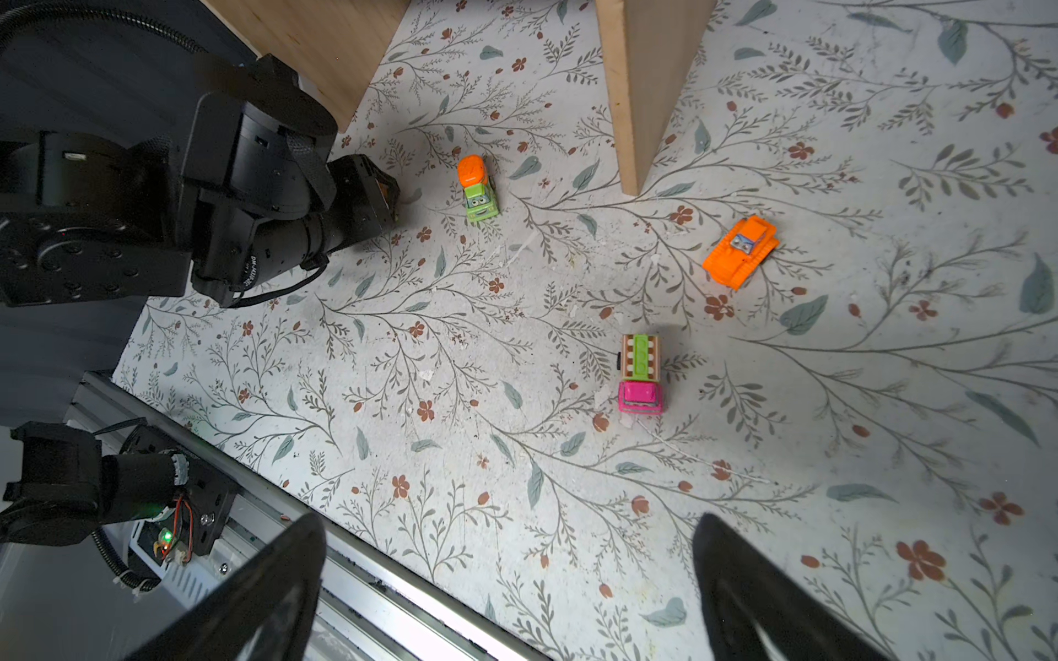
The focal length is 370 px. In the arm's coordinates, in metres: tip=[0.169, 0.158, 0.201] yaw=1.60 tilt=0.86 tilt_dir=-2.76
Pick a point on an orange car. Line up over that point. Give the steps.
Orange car: at (747, 244)
Where the gripper would land: (605, 482)
Offset right in the picture ≈ 0.107 m
Offset up in the picture ≈ 0.140 m
Picture right, in the arm's axes = (cos(yaw), sin(yaw)) = (cos(1.60), sin(1.60)) = (-0.029, 1.000)
Picture up, in the arm's axes = (-sin(yaw), cos(yaw)) = (-1.000, -0.029)
Move = offset right · picture right + offset up · picture up = 0.107 · (-0.029, 1.000) + 0.140 · (-1.000, -0.029) = (-0.143, 0.103) m
New position = tip + move = (0.169, 0.158) + (-0.143, 0.103) = (0.026, 0.261) m
Distance to move = √((-0.143)² + 0.103²) = 0.176 m
Lined up to begin with (within 0.02 m)? 0.176 ≥ 0.02, so no
